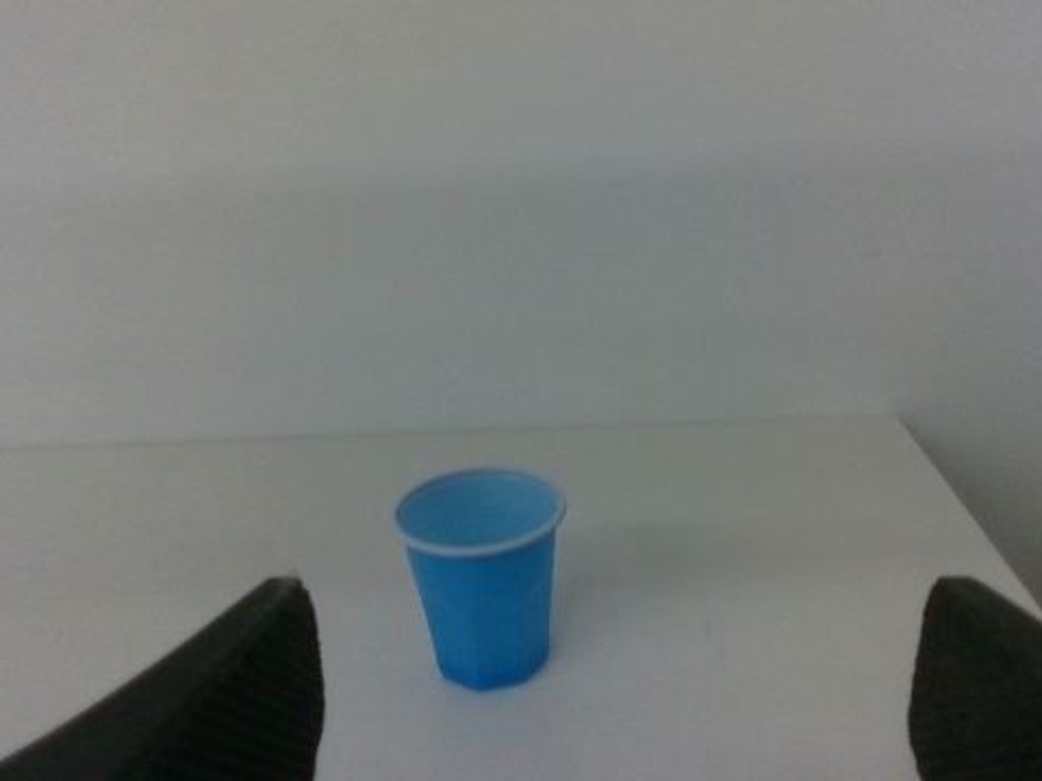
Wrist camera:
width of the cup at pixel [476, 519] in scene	5.4cm
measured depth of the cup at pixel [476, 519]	43.2cm
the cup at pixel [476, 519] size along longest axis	9.2cm
